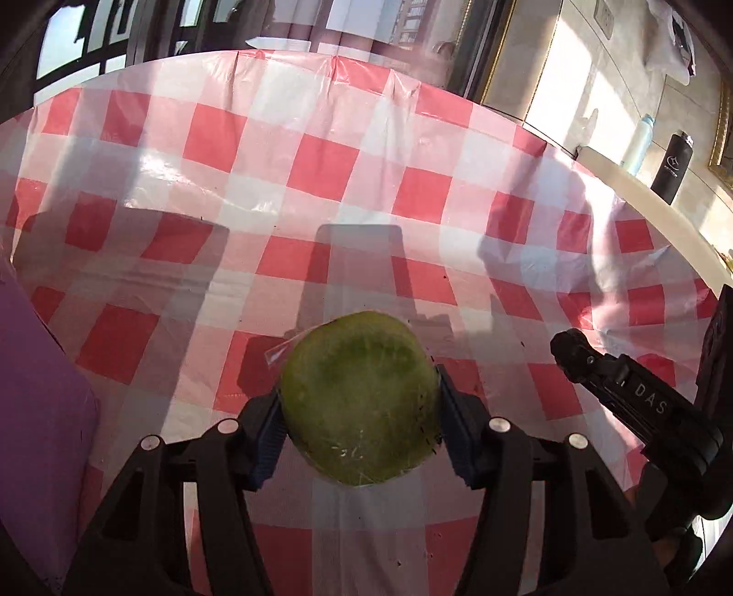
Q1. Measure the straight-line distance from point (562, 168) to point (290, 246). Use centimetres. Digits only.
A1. 32.9

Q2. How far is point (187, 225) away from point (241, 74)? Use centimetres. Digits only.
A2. 14.8

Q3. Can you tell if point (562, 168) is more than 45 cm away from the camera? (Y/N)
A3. N

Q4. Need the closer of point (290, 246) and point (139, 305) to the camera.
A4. point (139, 305)

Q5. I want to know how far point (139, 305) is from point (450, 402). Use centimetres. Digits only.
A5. 20.8

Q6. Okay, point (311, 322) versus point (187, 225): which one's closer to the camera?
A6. point (311, 322)

